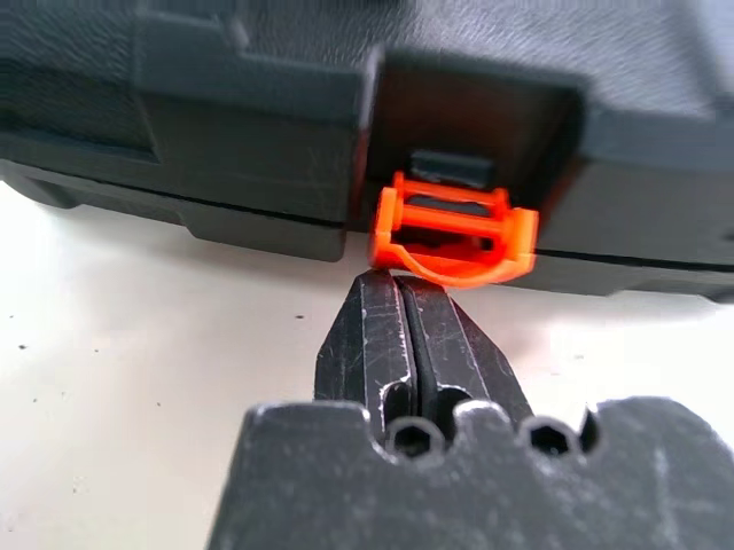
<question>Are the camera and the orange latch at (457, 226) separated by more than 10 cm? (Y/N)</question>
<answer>N</answer>
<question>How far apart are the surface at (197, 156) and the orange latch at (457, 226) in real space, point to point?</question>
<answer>4.9 cm</answer>
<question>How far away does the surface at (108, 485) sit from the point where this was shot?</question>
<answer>10.0 cm</answer>
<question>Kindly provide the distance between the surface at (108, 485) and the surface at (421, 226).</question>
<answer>8.9 cm</answer>
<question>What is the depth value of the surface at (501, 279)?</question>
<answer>8.3 cm</answer>
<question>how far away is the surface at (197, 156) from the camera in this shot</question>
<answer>8.4 cm</answer>
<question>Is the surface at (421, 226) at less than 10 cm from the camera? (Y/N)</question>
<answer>Y</answer>
